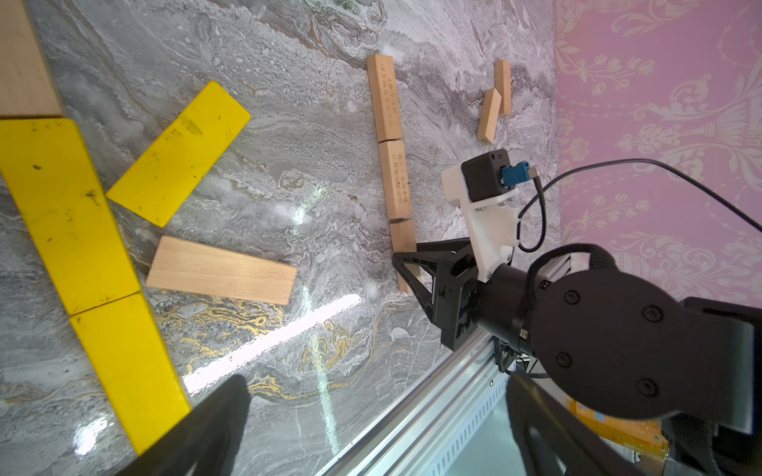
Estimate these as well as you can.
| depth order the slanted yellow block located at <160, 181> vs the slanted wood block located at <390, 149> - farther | the slanted wood block |
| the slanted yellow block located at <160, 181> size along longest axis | 89 mm |
